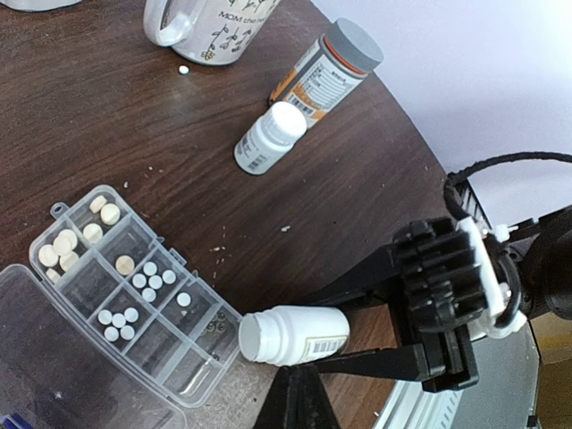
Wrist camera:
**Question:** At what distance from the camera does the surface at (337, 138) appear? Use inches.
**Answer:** 12.7 in

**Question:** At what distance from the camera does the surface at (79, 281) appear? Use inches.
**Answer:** 5.3 in

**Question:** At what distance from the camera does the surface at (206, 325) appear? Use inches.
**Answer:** 6.8 in

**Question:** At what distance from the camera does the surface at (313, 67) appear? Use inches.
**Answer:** 8.8 in

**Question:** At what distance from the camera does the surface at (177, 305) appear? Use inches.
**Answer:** 6.7 in

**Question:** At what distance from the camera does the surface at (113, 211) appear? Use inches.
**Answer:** 6.3 in

